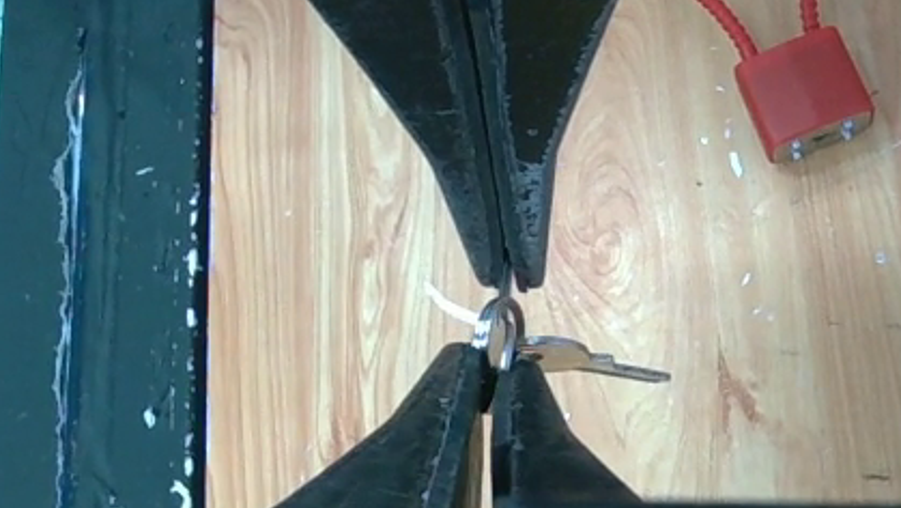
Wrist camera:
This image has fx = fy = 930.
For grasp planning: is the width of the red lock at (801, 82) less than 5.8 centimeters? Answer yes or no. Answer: Yes.
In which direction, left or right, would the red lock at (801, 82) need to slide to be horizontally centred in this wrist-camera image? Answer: left
